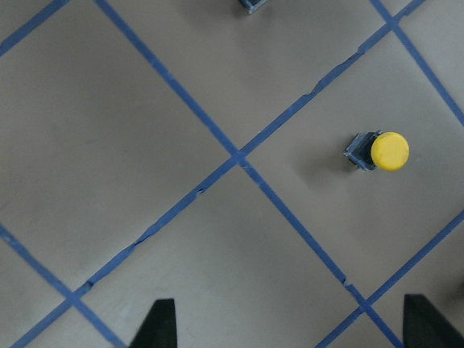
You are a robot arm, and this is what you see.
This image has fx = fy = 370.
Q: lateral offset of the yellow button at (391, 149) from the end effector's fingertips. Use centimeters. right 11 centimeters
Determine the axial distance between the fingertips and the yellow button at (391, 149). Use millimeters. 209 millimeters
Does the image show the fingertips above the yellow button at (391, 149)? no
